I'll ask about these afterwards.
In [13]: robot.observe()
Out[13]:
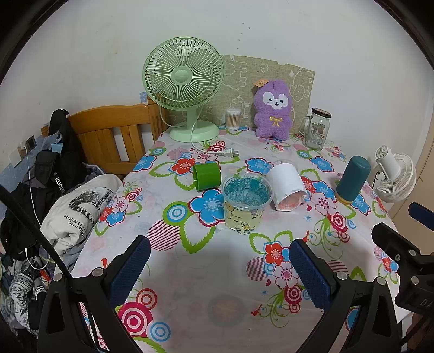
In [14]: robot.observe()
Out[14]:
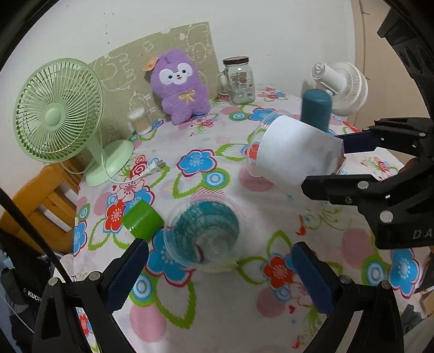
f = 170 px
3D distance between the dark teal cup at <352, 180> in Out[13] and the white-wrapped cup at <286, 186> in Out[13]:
17.6cm
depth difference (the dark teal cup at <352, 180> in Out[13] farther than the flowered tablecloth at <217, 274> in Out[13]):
6.8cm
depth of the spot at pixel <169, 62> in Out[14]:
39.2cm
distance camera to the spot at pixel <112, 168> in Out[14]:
36.7cm
